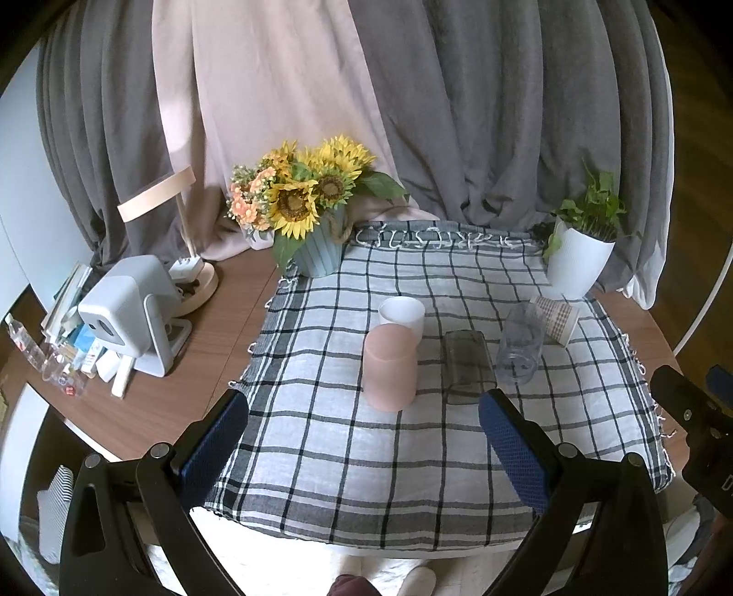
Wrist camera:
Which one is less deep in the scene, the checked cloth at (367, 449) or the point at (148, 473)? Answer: the point at (148, 473)
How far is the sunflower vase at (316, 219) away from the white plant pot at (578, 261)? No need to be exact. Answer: 48 centimetres
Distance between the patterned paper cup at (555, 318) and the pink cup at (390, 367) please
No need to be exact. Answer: 30 centimetres
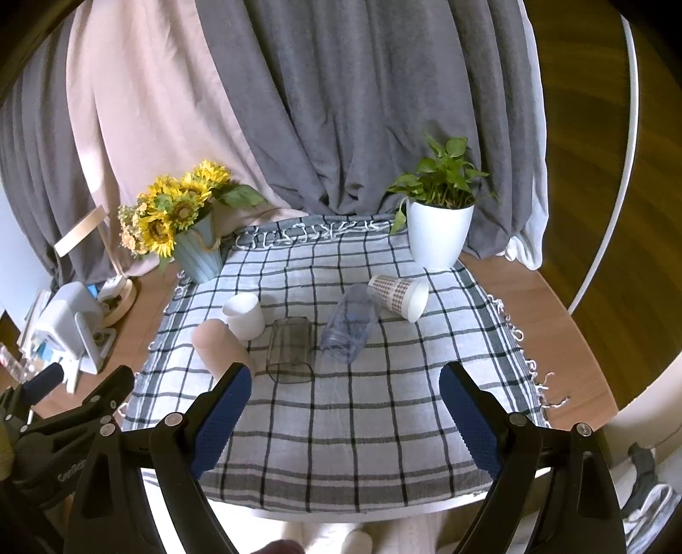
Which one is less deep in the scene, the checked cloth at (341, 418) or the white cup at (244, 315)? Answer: the checked cloth
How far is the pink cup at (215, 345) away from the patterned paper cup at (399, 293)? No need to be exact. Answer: 29 centimetres
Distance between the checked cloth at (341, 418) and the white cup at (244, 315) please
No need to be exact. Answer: 22 centimetres
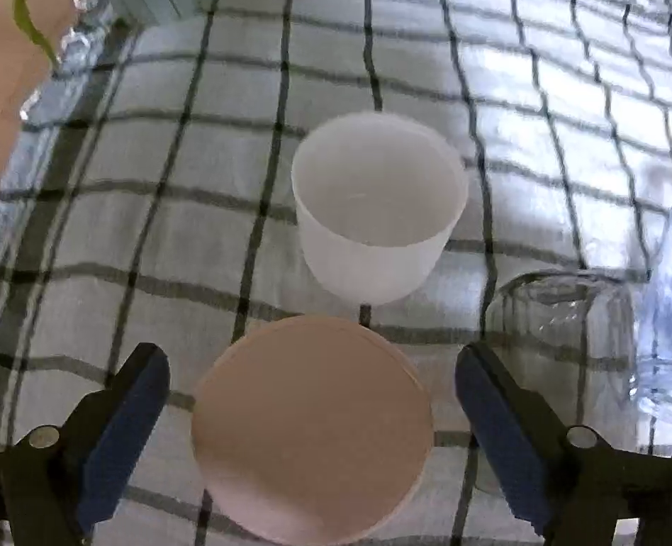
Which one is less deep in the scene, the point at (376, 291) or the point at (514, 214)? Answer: the point at (376, 291)
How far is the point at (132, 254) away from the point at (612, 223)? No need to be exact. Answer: 28 centimetres
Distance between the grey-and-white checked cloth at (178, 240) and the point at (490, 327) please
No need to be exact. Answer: 17 centimetres
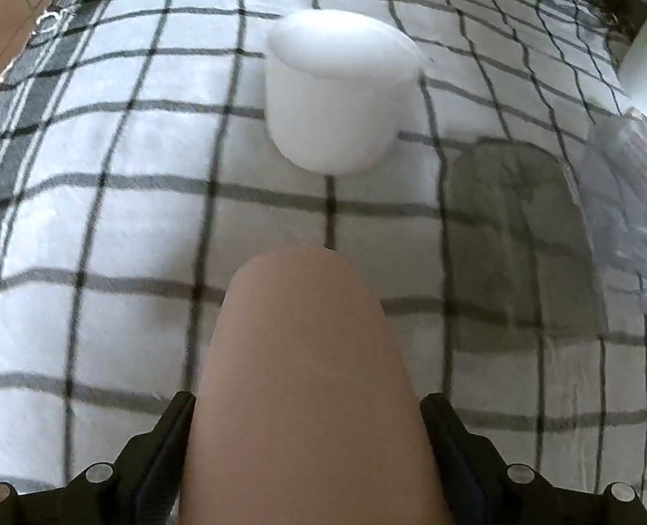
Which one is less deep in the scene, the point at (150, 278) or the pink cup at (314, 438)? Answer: the pink cup at (314, 438)
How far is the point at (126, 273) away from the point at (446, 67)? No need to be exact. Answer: 24 centimetres
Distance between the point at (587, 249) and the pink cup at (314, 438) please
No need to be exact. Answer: 22 centimetres
